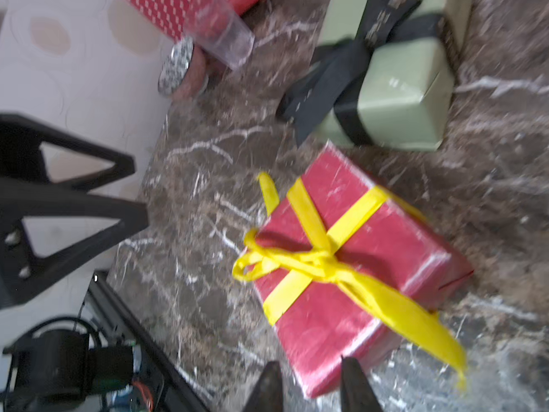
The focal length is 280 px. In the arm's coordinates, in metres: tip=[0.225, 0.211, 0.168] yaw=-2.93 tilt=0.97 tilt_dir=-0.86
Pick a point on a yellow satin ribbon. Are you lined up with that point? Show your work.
Yellow satin ribbon: pixel (310, 265)
Going straight down, the gripper lands at: (432, 345)
Offset right in the picture ≈ -0.053 m
Offset up in the picture ≈ 0.050 m
Picture right, in the arm's axes = (cos(yaw), sin(yaw)) = (cos(-2.93), sin(-2.93)) = (-0.978, -0.210)
Picture up, in the arm's axes = (-sin(yaw), cos(yaw)) = (0.210, -0.978)
Move = offset right × picture right + offset up × picture up = -0.053 × (-0.978, -0.210) + 0.050 × (0.210, -0.978) = (0.062, -0.038) m
New position = tip + move = (0.225, 0.211) + (0.062, -0.038) = (0.287, 0.173) m
Distance to move = √(0.062² + (-0.038)²) = 0.073 m
Lined up (within 0.02 m)? 0.073 ≥ 0.02, so no
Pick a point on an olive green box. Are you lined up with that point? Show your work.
Olive green box: pixel (405, 91)
Going straight down, the gripper lands at: (432, 345)
Offset right in the picture ≈ 0.020 m (measured in the arm's xy plane; from this camera angle, the point appears left of the landing spot)
Offset up in the picture ≈ 0.166 m
Picture right, in the arm's axes = (cos(yaw), sin(yaw)) = (cos(-2.93), sin(-2.93)) = (-0.978, -0.210)
Picture up, in the arm's axes = (-sin(yaw), cos(yaw)) = (0.210, -0.978)
Move = offset right × picture right + offset up × picture up = 0.020 × (-0.978, -0.210) + 0.166 × (0.210, -0.978) = (0.015, -0.167) m
New position = tip + move = (0.225, 0.211) + (0.015, -0.167) = (0.240, 0.044) m
Distance to move = √(0.015² + (-0.167)²) = 0.168 m
Lined up (within 0.02 m)? 0.168 ≥ 0.02, so no
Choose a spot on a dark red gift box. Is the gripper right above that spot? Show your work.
Dark red gift box: pixel (394, 248)
Going straight down, the gripper lands at: (432, 345)
Offset right in the picture ≈ 0.003 m
Offset up in the picture ≈ 0.057 m
Picture right, in the arm's axes = (cos(yaw), sin(yaw)) = (cos(-2.93), sin(-2.93)) = (-0.978, -0.210)
Picture up, in the arm's axes = (-sin(yaw), cos(yaw)) = (0.210, -0.978)
Move = offset right × picture right + offset up × picture up = 0.003 × (-0.978, -0.210) + 0.057 × (0.210, -0.978) = (0.009, -0.056) m
New position = tip + move = (0.225, 0.211) + (0.009, -0.056) = (0.234, 0.155) m
Distance to move = √(0.009² + (-0.056)²) = 0.057 m
Lined up (within 0.02 m)? 0.057 ≥ 0.02, so no
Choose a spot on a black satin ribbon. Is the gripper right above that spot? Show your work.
Black satin ribbon: pixel (330, 86)
Going straight down, the gripper lands at: (432, 345)
Offset right in the picture ≈ -0.036 m
Offset up in the picture ≈ 0.193 m
Picture right, in the arm's axes = (cos(yaw), sin(yaw)) = (cos(-2.93), sin(-2.93)) = (-0.978, -0.210)
Picture up, in the arm's axes = (-sin(yaw), cos(yaw)) = (0.210, -0.978)
Move = offset right × picture right + offset up × picture up = -0.036 × (-0.978, -0.210) + 0.193 × (0.210, -0.978) = (0.076, -0.181) m
New position = tip + move = (0.225, 0.211) + (0.076, -0.181) = (0.301, 0.030) m
Distance to move = √(0.076² + (-0.181)²) = 0.196 m
Lined up (within 0.02 m)? 0.196 ≥ 0.02, so no
